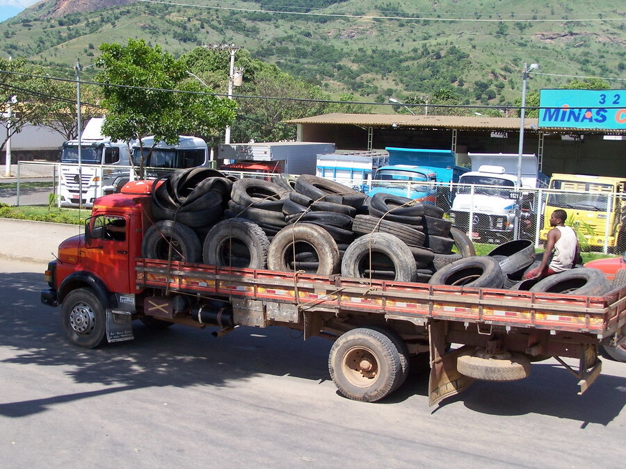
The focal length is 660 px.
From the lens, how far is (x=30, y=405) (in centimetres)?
739

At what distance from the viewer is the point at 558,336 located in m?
7.18

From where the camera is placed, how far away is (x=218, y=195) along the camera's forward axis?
9.38m

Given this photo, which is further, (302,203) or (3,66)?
(3,66)

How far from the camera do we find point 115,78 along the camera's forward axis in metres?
22.2

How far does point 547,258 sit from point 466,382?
1782 mm

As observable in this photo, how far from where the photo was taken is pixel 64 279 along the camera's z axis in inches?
391

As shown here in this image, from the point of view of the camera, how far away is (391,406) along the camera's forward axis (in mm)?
7859

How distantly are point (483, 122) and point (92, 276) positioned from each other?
29680mm

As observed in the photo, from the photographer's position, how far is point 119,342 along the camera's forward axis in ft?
33.4

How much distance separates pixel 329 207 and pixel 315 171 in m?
23.2

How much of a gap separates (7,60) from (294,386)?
108ft

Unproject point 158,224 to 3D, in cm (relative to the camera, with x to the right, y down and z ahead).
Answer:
(-216, -15, 929)

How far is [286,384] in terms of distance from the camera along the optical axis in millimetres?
8578

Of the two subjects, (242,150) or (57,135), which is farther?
(57,135)

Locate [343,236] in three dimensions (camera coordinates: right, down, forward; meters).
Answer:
(0.39, 0.03, 8.59)

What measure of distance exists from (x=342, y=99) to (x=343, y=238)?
72547 millimetres

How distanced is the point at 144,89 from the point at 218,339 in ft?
45.4

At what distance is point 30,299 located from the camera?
12.9m

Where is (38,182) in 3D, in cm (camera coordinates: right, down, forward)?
(-1682, -320, 4059)

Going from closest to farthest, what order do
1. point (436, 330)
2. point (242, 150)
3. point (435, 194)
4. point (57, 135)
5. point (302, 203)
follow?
point (436, 330) → point (302, 203) → point (435, 194) → point (242, 150) → point (57, 135)

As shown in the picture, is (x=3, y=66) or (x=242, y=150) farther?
(x=3, y=66)

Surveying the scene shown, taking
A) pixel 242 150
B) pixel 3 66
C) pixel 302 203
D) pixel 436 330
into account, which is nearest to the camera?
pixel 436 330
